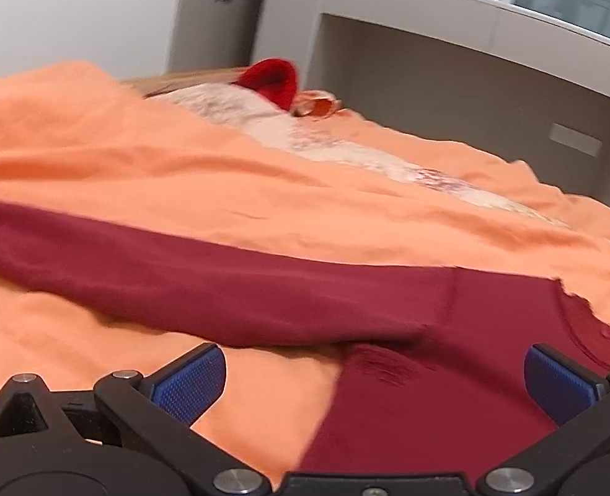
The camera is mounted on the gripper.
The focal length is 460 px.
**Question:** How far into the scene is pixel (156, 59), counting from the camera?
**Answer:** 1763 mm.

**Question:** How far into the scene is the dark red sweater at (432, 404), counting from the camera?
**Answer:** 264 mm.

**Question:** How far into the scene is the orange bedspread at (60, 131), counting from the camera?
**Answer:** 468 mm.

**Question:** How far into the scene is pixel (50, 280), counting from the camera?
**Answer:** 282 mm.

**Question:** How far into the scene is pixel (98, 197), counting from the camera?
**Answer:** 414 mm.

**Question:** How far into the scene is pixel (514, 0), counting from the camera?
**Answer:** 1973 mm.

**Question:** I want to know how far pixel (98, 197) is from the dark red sweater at (432, 404).
**Answer:** 345 mm.

